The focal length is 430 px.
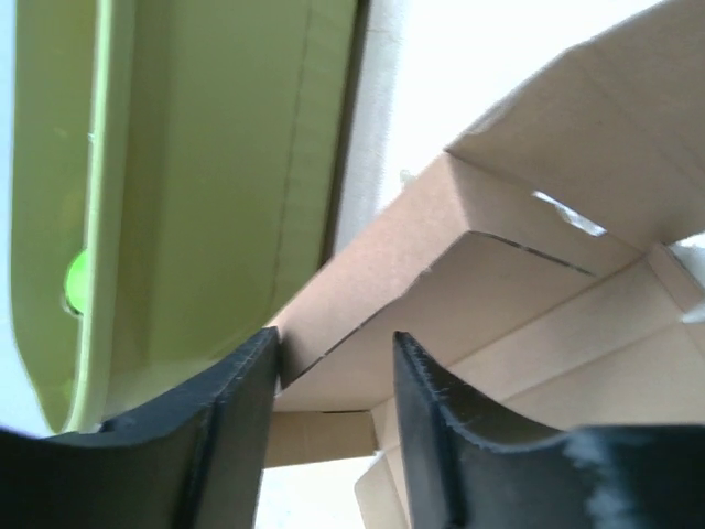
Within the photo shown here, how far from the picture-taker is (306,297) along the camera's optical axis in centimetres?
14.2

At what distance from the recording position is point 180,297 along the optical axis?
22.8 centimetres

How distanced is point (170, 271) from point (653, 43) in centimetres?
21.2

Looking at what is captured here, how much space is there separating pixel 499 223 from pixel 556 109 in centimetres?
2.9

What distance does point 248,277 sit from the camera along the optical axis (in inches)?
10.22

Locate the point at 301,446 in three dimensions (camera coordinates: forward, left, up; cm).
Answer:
(24.5, 3.3, -10.2)

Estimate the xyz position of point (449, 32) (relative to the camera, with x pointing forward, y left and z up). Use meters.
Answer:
(0.252, -0.053, 0.139)

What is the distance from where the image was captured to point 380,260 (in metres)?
0.115

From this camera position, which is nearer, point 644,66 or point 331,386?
point 644,66

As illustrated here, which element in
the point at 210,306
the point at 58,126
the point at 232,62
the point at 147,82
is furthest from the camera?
the point at 58,126

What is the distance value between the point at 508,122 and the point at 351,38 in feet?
0.826

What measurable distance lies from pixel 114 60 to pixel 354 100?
169mm

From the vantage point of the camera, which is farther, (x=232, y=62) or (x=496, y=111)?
(x=232, y=62)

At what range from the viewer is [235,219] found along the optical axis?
0.800ft

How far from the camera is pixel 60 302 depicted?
1.291ft

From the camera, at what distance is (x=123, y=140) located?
18.4cm

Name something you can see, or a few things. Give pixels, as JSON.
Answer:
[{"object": "box", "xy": [529, 276]}]

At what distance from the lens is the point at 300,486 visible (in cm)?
35.4
